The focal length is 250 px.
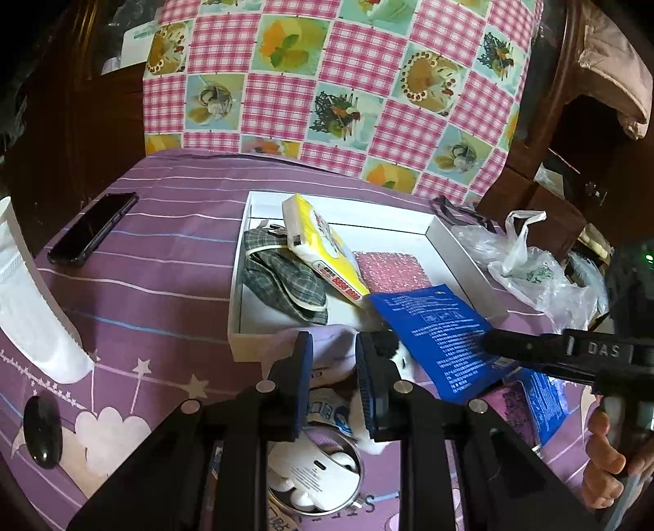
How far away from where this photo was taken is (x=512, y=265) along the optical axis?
0.298 m

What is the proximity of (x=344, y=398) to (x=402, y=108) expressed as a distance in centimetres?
44.4

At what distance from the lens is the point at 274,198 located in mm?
287

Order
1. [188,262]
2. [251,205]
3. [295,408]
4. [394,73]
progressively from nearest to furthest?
1. [295,408]
2. [188,262]
3. [251,205]
4. [394,73]

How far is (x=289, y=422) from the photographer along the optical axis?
0.066m

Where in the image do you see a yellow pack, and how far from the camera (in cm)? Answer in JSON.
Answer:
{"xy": [323, 253], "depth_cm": 17.4}

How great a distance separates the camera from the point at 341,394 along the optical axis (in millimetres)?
156

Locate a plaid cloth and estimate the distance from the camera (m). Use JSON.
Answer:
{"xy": [282, 278], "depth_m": 0.179}

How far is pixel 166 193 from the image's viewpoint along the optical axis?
306mm

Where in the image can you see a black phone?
(92, 229)

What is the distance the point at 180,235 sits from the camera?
24.9 centimetres

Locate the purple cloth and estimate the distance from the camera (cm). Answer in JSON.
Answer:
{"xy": [164, 286], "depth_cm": 19.7}

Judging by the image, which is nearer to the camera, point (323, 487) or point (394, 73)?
point (323, 487)

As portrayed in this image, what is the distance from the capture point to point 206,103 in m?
0.338

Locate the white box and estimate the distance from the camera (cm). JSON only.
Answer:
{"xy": [466, 262], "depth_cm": 28.4}

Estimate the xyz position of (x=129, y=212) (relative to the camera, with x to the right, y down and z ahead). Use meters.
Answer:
(-0.286, -0.088, 0.260)

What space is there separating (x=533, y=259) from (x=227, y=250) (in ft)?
1.329

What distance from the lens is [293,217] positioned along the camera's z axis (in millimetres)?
176

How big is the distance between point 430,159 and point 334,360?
0.451 metres

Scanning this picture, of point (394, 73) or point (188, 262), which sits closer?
point (188, 262)

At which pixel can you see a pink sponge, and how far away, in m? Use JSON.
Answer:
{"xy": [388, 272], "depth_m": 0.255}

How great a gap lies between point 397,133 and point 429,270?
273 mm

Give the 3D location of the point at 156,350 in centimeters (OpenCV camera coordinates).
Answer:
(-13.7, 5.9, 15.4)
